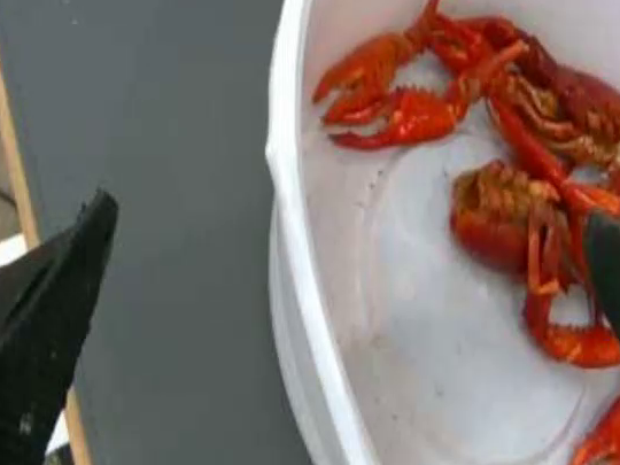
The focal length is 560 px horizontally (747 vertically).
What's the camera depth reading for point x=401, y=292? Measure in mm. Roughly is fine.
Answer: 235 mm.
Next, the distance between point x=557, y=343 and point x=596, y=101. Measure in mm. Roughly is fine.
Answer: 90 mm.
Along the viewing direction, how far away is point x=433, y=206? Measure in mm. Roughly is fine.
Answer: 250 mm.
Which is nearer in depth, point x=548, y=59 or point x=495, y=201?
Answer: Point x=495, y=201.
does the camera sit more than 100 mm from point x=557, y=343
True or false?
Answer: True.
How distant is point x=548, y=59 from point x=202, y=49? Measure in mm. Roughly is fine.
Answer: 161 mm.
